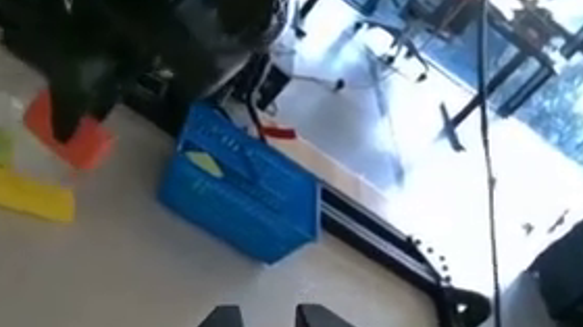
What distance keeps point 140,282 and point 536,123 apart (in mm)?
4380

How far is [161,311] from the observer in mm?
491

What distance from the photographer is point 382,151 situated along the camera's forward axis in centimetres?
340.9

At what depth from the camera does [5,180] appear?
46.7 cm

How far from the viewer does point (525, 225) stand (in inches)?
159.52

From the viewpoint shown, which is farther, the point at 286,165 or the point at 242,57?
the point at 286,165

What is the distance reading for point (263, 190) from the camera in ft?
2.199

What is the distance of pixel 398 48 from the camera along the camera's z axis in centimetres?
445.4

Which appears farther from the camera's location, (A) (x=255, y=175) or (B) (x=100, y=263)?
(A) (x=255, y=175)

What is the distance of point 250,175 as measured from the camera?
0.670m

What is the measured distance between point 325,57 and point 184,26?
11.890ft

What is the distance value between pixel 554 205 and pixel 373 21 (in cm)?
155.9

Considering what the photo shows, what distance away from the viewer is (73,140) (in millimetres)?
474

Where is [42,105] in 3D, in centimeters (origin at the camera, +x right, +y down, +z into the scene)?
(-17.6, -4.1, 46.6)

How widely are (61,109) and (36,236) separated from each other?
0.305 feet

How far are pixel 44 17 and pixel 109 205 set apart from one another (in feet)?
0.676

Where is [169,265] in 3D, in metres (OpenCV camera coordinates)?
(-0.099, 0.082, 0.536)

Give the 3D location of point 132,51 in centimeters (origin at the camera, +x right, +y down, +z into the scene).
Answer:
(-10.2, -7.1, 42.8)

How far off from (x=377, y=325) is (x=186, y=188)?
0.242 meters

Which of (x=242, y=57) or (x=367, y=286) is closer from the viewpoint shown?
(x=242, y=57)

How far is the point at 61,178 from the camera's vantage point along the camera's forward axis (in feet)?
1.740
